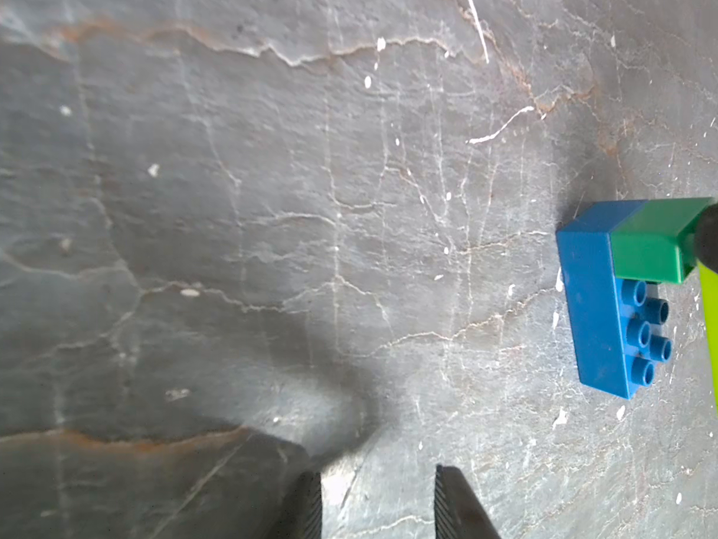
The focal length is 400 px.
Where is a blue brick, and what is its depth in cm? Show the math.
Position in the image: (606, 313)
Edges: (600, 203), (631, 396)
Span in the image = sqrt((631 - 600)^2 + (396 - 203)^2) = 195 px
Actual span: about 6.8 cm
Distance = focal length * actual span / span in the image = 400 * 6.8 / 195 = 13.9 cm
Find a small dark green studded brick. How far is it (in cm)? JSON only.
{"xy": [653, 237], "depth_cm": 12.1}
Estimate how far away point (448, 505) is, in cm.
8.3
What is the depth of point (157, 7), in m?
0.071
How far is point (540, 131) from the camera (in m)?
0.136
